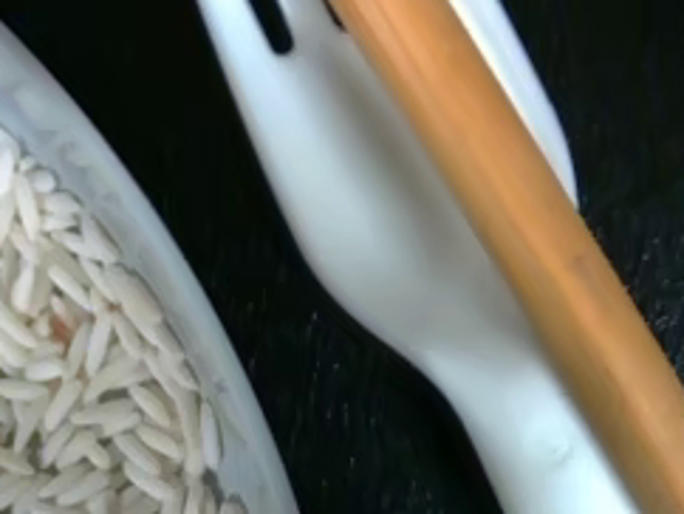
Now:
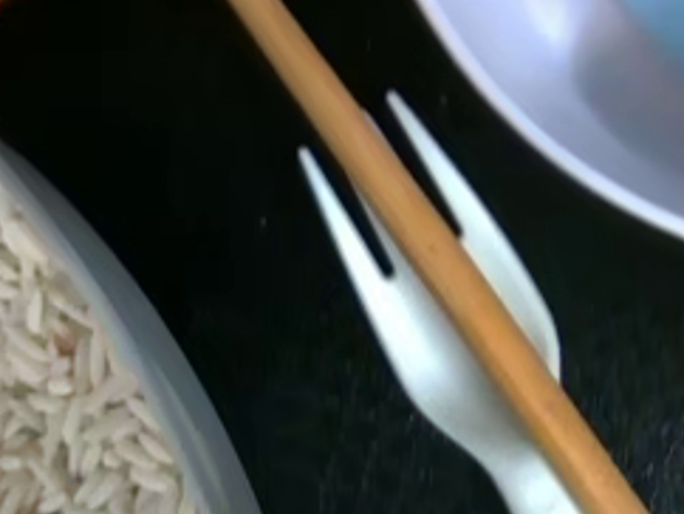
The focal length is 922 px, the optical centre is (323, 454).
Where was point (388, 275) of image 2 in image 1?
[283, 51]
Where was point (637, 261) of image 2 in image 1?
out of view
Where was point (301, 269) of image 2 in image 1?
[131, 49]
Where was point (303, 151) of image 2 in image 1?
out of view
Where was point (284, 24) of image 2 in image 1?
out of view
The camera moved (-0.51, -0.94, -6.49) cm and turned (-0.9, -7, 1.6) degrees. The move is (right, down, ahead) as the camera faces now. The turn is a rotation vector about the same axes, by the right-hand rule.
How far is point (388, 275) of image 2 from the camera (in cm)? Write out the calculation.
Same point in image 1: (283, 51)
Lens distortion: small
Corrected for the turn = (283, 51) rotated by (0.9, 7, -1.6) degrees = (384, 33)
Disparity in y = 33 − 275 = -242 px
Pixels from centre = 33 − 454 = -421 px
Depth = (focal length × move down − pixels from centre × move ahead) / disparity = (922 × (-0.94) − (-421) × (-6.49)) / (-242) = (-866.68 − 2732.29) / (-242) = -3598.97 / (-242) = 14.9 cm
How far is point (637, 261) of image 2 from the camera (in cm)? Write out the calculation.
Same point in image 1: out of view, so can't triangulate
Depth ≈ 14.2 cm
